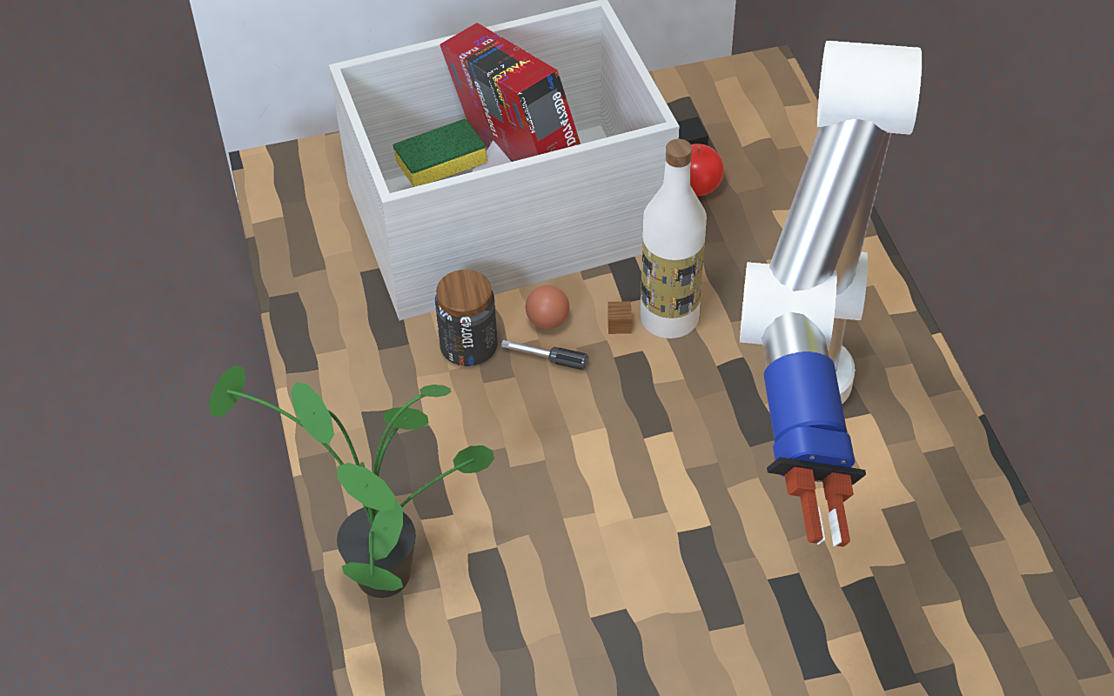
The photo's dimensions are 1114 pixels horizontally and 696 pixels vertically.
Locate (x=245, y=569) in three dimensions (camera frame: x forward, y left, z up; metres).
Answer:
(2.679, 0.499, -0.355)

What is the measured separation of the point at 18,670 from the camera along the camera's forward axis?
2573 millimetres

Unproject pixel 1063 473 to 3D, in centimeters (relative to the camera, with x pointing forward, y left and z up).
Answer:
(276.8, -83.8, -20.8)

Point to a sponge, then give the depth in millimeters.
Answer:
(440, 153), 2157 millimeters

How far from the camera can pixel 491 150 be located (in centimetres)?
219.3

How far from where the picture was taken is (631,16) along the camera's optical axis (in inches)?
106.34

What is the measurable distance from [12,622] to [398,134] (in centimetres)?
102.9

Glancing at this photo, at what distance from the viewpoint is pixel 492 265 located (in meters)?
2.15

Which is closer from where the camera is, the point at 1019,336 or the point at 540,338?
the point at 540,338

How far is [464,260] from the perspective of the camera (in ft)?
6.95

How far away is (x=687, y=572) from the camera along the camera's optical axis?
1.92 meters

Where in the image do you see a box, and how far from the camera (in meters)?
(509,94), 2.053 meters

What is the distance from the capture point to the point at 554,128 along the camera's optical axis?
2.08 meters

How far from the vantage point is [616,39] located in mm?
2185

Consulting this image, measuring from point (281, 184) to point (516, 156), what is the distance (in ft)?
1.22

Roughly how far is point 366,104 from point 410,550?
655 millimetres

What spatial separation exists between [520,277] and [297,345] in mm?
301

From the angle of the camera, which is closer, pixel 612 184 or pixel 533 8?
pixel 612 184

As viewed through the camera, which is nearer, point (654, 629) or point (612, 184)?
point (654, 629)
